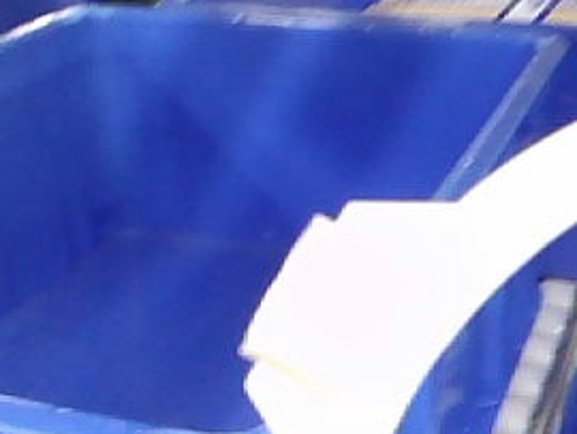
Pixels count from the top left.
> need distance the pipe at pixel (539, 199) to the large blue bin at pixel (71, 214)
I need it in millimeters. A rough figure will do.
610
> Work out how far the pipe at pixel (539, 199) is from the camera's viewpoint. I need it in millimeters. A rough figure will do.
116
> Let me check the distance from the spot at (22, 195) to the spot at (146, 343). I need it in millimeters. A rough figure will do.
121
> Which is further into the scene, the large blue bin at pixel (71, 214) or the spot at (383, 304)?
large blue bin at pixel (71, 214)
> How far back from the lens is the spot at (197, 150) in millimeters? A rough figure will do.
707
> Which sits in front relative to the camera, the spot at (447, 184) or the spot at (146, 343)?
spot at (447, 184)
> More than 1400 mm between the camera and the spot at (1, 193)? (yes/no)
No.
